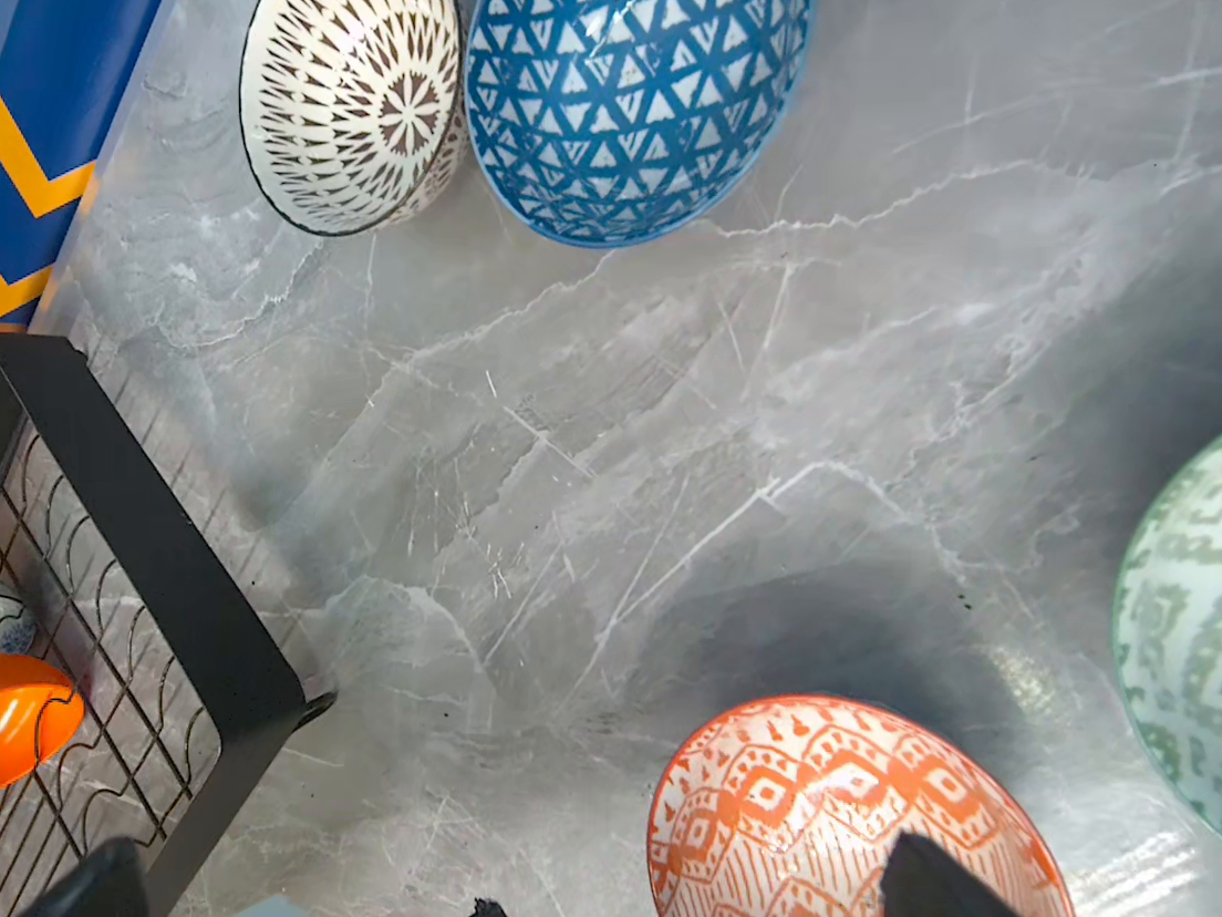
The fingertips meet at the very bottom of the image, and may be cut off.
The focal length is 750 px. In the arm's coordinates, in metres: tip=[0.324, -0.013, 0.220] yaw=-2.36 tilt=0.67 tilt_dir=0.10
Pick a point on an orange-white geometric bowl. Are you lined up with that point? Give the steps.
Orange-white geometric bowl: pixel (786, 800)
Spot straight below the gripper: (805, 563)
Error right in the image: about 0.004 m
Error up in the image: about -0.062 m
Image right, in the arm's axes = (cos(yaw), sin(yaw)) = (cos(-2.36), sin(-2.36)) = (-0.710, -0.704)
Image up, in the arm's axes = (-sin(yaw), cos(yaw)) = (0.704, -0.710)
Move = error right * image right + error up * image up = 0.004 * (-0.710, -0.704) + (-0.062) * (0.704, -0.710) = (-0.046, 0.041) m
New position = tip + move = (0.324, -0.013) + (-0.046, 0.041) = (0.278, 0.028) m
Distance to move = sqrt((-0.046)^2 + 0.041^2) = 0.062 m
Lined up (within 0.02 m)? 0.062 >= 0.02, so no
